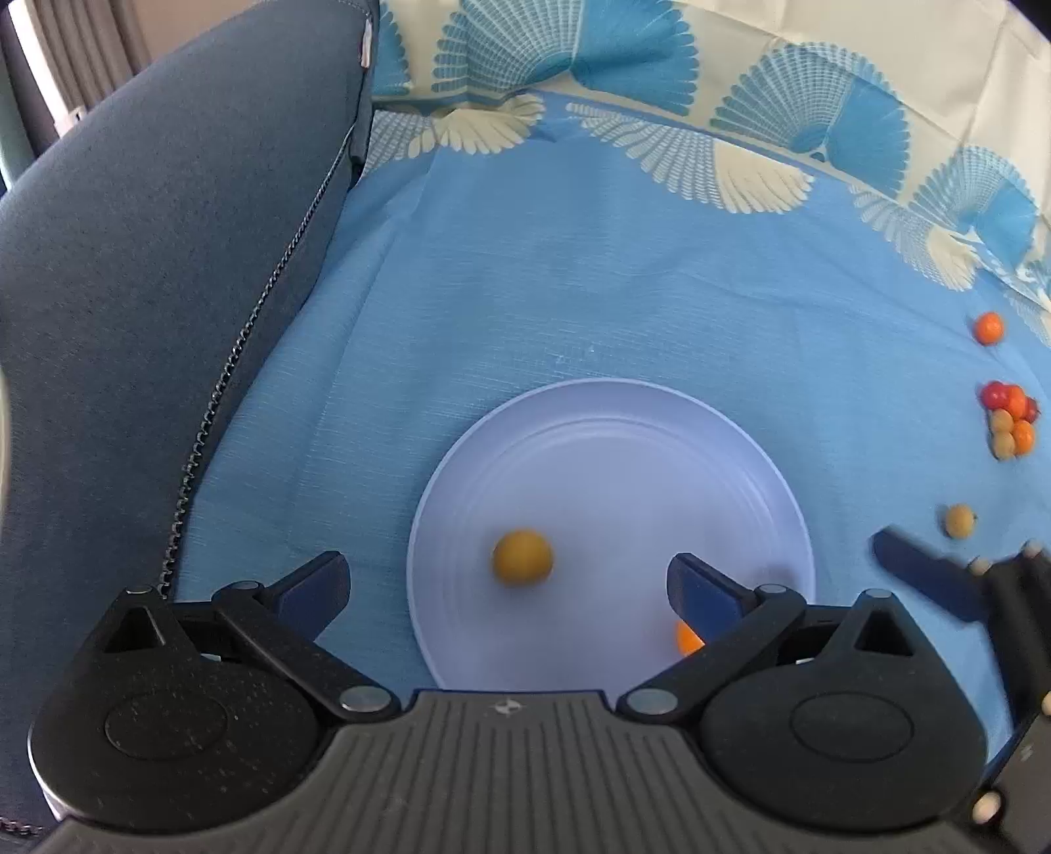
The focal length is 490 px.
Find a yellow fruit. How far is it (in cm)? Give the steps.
Location: (522, 557)
Edges: (491, 560), (553, 554)
Apparent span = sqrt((553 - 491)**2 + (560 - 554)**2) = 62 px
Physical span ~ 2.8 cm
Distance from the camera = focal length * physical span / apparent span = 490 * 2.8 / 62 = 22.1 cm
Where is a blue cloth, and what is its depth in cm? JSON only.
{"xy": [590, 296], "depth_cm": 30.9}
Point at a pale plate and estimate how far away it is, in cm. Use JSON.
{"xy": [590, 421], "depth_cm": 25.2}
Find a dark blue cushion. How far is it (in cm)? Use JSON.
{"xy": [164, 296], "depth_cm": 17.6}
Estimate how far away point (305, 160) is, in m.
0.284
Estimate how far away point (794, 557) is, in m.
0.215
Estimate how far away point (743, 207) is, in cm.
37.0
